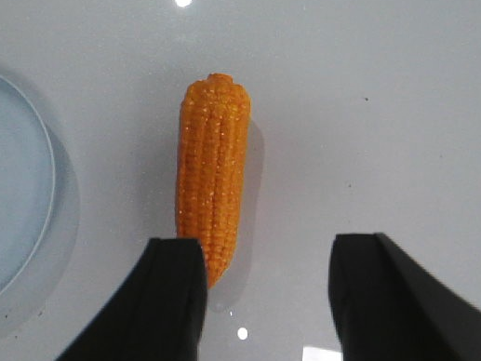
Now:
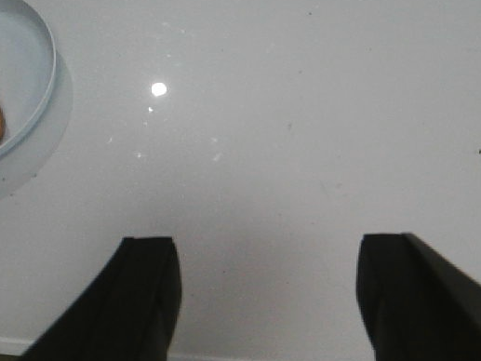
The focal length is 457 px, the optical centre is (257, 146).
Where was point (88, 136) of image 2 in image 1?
[97, 266]
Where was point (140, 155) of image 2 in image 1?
hidden
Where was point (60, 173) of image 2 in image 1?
[66, 313]
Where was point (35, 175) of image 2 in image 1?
[40, 313]
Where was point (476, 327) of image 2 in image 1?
on the gripper
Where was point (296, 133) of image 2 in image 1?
hidden
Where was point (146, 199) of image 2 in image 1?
hidden
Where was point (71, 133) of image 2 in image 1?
[77, 261]
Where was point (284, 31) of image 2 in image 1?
[331, 128]
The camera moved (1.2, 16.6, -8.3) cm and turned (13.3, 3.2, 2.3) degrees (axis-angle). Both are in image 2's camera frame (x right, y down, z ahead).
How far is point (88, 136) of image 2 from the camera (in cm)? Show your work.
Same point in image 1: (97, 266)
Lens distortion: small
Without the rotation = (97, 266) rotated by (-13.3, -3.2, -2.3) degrees = (58, 402)
Disparity in y = 402 − 136 = 266 px
Pixels from centre = 402 − 146 = 256 px
Depth = (focal length × move down − pixels from centre × move ahead) ÷ disparity = (457 × 16.6 − 256 × (-8.3)) ÷ 266 = (7586.2 − (-2124.8)) ÷ 266 = 9711 ÷ 266 = 36.5 cm
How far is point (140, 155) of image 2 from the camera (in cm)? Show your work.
Same point in image 1: hidden, so can't triangulate
Estimated depth ≈ 36.1 cm
